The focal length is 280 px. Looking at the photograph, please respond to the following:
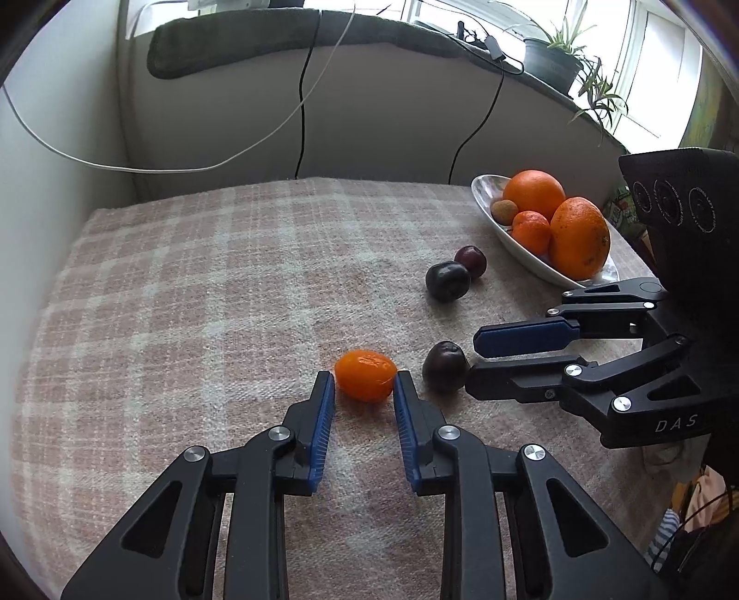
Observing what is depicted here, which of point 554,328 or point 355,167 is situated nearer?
point 554,328

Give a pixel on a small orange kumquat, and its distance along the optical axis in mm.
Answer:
(364, 376), 119 mm

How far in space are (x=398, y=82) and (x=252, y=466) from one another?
419 millimetres

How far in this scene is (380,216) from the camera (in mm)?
227

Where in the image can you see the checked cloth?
(208, 286)

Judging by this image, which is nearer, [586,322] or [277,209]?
[586,322]

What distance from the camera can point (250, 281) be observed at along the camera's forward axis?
160 mm

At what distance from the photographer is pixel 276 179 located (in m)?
0.35

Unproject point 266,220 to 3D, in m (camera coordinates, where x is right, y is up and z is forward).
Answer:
(-0.074, 0.066, 0.201)

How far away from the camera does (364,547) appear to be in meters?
0.08

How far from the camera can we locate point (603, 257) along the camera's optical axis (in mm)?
174

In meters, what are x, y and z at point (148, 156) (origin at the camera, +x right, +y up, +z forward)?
(-0.295, 0.207, 0.262)

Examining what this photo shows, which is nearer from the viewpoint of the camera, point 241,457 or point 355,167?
point 241,457

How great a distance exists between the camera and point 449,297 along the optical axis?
0.547ft

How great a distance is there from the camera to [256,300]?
0.15 metres

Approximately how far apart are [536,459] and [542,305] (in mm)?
169

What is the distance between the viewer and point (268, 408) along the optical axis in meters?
0.12

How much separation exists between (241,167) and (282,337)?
29.8 centimetres

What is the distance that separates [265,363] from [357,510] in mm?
79
